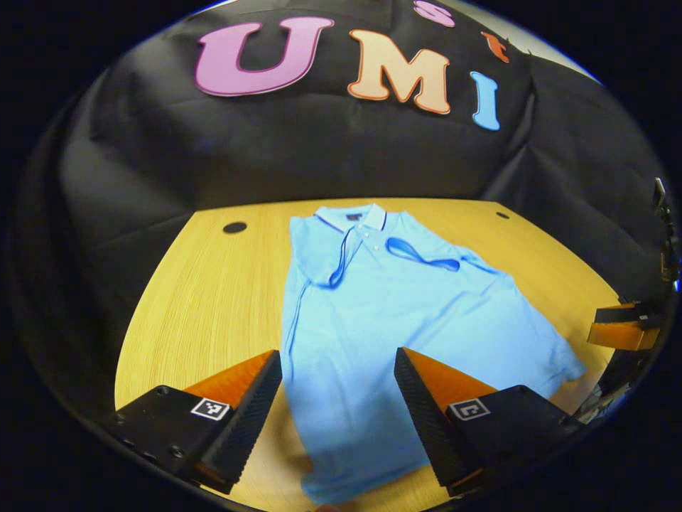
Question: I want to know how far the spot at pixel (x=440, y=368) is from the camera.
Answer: Somewhere near 10.9cm.

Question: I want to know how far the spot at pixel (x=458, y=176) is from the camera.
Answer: Somewhere near 63.4cm.

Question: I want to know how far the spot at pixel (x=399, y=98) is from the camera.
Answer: Somewhere near 43.9cm.

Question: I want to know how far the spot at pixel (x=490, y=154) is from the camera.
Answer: Somewhere near 60.3cm.

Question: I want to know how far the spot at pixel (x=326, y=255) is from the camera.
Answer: Somewhere near 36.5cm.

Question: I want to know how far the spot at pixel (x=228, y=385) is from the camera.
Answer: Somewhere near 8.6cm.

